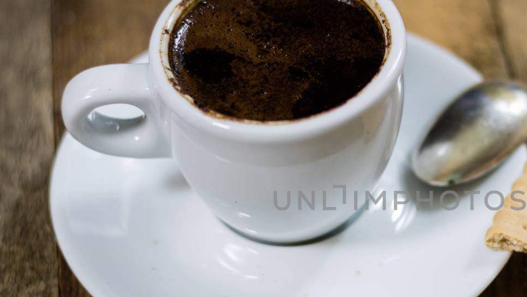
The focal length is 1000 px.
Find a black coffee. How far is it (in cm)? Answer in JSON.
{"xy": [276, 48], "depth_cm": 24.3}
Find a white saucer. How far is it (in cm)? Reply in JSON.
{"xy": [279, 282], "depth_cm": 25.1}
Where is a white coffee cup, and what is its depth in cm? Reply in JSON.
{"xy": [251, 146], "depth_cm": 22.4}
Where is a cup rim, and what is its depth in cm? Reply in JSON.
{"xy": [279, 126], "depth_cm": 22.3}
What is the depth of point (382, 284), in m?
0.25
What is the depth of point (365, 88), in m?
0.23
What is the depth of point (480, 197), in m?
0.27
